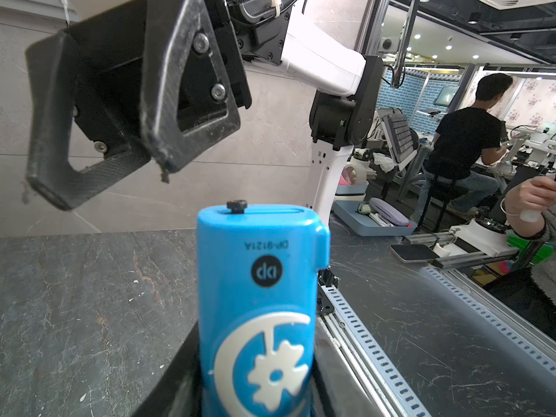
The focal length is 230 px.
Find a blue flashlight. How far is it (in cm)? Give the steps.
Pixel: (255, 288)
Edges: (198, 309), (316, 309)
Apparent size = 316 - 198 = 118 px
Physical size ~ 3.2 cm
Distance = focal length * physical size / apparent size = 230 * 3.2 / 118 = 6.2 cm
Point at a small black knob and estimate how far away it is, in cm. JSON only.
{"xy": [235, 206], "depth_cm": 6.5}
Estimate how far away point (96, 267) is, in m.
0.537
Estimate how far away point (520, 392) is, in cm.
43.8
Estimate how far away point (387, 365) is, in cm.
44.4
